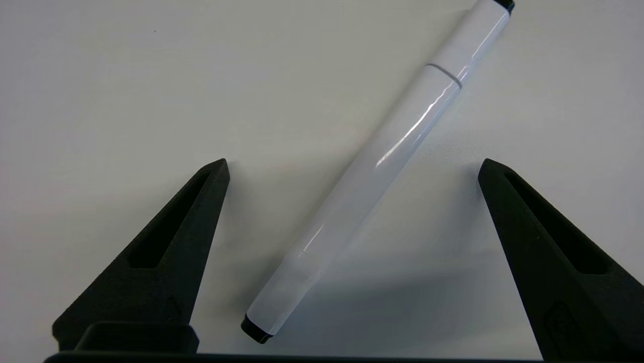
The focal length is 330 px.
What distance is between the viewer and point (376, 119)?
0.413ft

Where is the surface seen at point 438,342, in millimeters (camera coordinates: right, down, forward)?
(43, 59, 120)

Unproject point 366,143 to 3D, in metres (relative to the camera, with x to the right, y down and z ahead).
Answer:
(0.016, -0.014, 0.123)

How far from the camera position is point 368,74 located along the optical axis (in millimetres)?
127

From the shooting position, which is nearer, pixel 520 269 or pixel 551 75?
pixel 520 269

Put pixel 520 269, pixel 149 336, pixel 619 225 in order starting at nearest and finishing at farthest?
pixel 149 336 → pixel 520 269 → pixel 619 225

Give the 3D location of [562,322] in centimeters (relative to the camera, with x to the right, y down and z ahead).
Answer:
(5.7, 3.4, 7.7)

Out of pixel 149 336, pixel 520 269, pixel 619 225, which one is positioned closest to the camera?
pixel 149 336

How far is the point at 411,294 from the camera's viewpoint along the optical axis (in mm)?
122

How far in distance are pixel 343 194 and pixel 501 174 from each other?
54mm

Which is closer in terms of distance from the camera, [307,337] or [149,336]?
[149,336]

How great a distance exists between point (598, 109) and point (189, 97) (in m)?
0.16

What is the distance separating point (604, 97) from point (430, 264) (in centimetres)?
9.0

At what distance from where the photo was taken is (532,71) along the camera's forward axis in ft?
0.40

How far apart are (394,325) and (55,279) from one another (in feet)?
0.45

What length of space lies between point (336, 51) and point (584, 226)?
114mm

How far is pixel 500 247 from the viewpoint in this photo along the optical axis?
12.1 centimetres

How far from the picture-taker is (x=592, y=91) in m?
0.12

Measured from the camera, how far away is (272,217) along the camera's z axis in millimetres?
127

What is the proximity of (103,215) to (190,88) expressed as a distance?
0.205ft

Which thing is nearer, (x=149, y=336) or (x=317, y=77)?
(x=149, y=336)

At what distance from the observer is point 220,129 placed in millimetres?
131

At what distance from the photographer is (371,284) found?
0.403 ft
